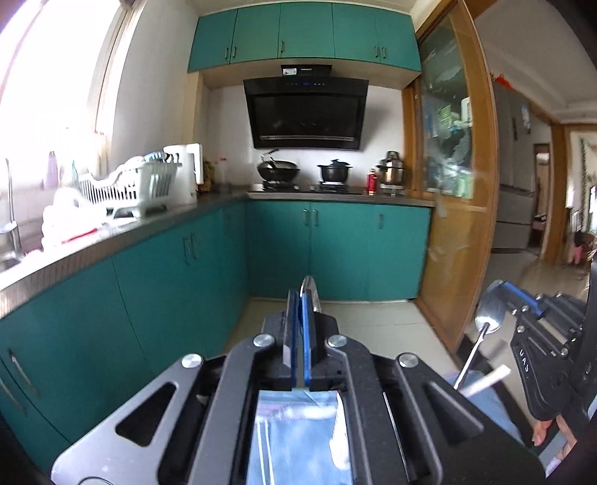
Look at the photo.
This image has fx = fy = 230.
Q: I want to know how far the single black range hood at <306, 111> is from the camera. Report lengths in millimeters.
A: 1578 millimeters
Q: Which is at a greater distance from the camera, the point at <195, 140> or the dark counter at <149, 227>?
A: The point at <195, 140>
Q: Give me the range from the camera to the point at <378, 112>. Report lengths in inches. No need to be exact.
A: 69 inches
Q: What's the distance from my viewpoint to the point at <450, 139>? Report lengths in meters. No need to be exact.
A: 1.14 meters
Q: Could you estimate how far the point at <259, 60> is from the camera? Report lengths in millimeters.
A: 1289 millimeters
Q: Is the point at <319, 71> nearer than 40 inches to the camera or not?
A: No
